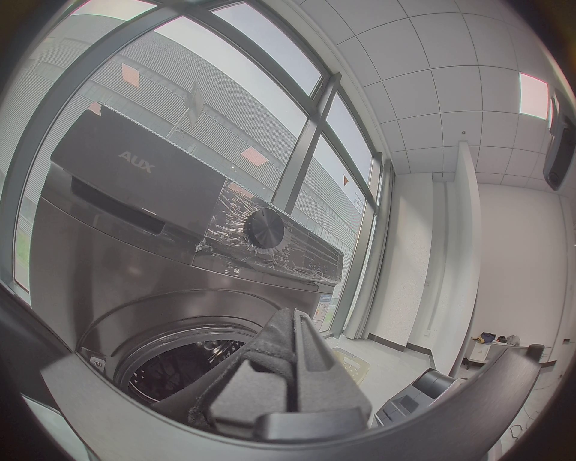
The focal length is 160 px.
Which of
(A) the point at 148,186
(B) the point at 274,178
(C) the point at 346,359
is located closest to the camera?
(A) the point at 148,186

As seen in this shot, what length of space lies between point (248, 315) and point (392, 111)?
2.402m

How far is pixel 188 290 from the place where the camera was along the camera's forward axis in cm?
17.1

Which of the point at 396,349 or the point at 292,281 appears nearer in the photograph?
the point at 292,281

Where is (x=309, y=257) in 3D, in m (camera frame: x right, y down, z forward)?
(0.046, 0.056, 0.316)

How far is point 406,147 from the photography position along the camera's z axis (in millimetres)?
1769

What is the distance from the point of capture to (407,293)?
1.741 meters

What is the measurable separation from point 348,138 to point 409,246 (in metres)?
1.756

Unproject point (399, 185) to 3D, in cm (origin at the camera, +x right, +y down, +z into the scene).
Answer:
(196.5, -77.2, 227.8)

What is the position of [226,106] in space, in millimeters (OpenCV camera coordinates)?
(-375, -772, 778)

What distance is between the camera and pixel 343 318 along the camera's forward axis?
1775 millimetres

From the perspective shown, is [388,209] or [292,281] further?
[388,209]

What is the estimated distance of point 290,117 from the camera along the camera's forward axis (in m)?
1.115

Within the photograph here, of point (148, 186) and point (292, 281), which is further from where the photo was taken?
point (292, 281)

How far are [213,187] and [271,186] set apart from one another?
0.928 meters

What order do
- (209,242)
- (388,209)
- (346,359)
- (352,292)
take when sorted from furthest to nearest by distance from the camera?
(388,209) > (352,292) > (346,359) > (209,242)

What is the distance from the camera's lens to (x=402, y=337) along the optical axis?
1.567 metres

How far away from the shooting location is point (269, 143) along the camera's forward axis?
102.6cm

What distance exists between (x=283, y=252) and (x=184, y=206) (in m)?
0.166

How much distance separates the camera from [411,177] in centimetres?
215.8

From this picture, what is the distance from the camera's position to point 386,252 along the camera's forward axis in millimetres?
2119

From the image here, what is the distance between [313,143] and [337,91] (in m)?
1.094

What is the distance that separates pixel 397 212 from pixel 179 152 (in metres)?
2.812
